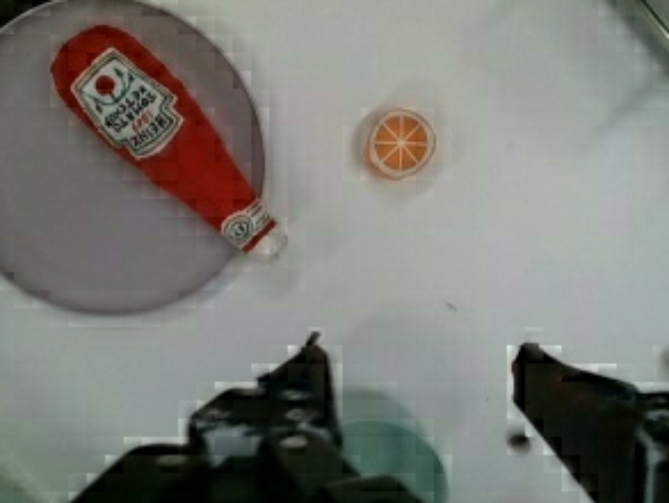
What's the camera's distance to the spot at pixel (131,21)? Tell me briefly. The camera is 52.1cm from the spot at pixel (131,21).
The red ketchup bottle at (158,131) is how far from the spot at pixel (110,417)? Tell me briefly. roughly 23.1cm
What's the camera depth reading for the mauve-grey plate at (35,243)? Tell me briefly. That's 53.3cm.
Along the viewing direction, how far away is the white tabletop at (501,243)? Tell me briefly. That's 58.4cm.
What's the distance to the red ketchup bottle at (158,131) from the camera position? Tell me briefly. The camera is 51.3cm from the red ketchup bottle at (158,131).
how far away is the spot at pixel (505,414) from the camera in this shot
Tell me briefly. I'd say 58.3cm.
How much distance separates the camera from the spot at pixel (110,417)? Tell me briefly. 55.5cm or so.
